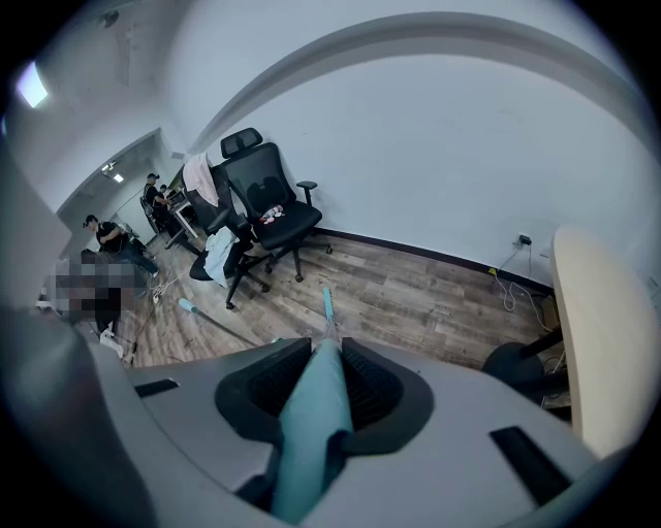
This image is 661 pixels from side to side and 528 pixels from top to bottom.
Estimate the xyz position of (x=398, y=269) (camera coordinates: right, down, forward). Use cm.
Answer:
(54.9, 6.0, 118.7)

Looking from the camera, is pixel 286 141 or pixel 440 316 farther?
pixel 286 141

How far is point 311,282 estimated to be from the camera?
130.2 cm

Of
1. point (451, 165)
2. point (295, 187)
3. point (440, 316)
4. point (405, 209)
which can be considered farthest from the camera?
point (295, 187)

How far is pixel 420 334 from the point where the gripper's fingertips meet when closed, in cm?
98.9

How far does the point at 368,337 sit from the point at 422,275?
0.63 metres

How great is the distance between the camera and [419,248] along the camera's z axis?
117.6 centimetres

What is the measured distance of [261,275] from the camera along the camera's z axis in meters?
1.50

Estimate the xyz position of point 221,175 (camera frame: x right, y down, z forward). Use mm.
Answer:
(-850, -681, 979)

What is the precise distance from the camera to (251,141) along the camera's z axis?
1022 millimetres

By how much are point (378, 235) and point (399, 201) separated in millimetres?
390

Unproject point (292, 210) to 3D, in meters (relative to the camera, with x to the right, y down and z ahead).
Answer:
(-0.321, -0.447, 1.288)

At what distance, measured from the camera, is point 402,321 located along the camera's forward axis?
2.979 feet

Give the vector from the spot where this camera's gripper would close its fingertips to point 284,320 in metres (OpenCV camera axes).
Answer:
(-0.335, 0.385, 0.998)

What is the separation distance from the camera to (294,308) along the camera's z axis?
115.7 centimetres

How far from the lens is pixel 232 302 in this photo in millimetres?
1331

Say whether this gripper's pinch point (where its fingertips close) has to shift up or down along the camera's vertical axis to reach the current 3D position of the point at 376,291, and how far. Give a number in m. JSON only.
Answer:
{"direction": "down", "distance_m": 0.162}

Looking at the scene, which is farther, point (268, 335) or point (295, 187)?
point (295, 187)

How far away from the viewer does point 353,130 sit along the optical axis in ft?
2.57

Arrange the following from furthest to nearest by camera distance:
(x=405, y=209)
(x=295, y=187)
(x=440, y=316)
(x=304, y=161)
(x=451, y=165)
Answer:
(x=295, y=187) > (x=304, y=161) > (x=405, y=209) > (x=440, y=316) > (x=451, y=165)

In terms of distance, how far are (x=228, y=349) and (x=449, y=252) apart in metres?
1.91

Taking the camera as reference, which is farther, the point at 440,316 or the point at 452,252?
the point at 452,252

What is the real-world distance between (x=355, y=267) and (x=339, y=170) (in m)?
0.78

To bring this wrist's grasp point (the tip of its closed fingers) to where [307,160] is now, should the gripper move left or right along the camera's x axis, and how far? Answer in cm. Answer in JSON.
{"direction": "left", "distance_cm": 17.6}

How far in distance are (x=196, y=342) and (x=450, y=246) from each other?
2.34 m

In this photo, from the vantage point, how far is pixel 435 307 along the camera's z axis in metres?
0.90

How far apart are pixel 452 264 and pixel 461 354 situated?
0.71 m
